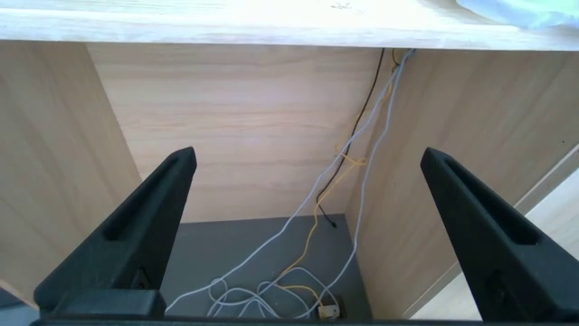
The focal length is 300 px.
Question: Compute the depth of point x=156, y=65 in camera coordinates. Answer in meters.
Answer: 0.702

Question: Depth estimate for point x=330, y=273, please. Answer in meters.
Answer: 1.087

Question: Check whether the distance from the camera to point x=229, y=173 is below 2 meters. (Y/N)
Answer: Y

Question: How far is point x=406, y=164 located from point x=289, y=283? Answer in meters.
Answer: 0.583

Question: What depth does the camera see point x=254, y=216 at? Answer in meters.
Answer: 1.193

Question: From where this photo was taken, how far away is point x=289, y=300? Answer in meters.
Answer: 1.022

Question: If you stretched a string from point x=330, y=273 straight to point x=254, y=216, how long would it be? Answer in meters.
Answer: 0.360

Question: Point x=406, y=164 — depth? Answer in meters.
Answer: 0.759

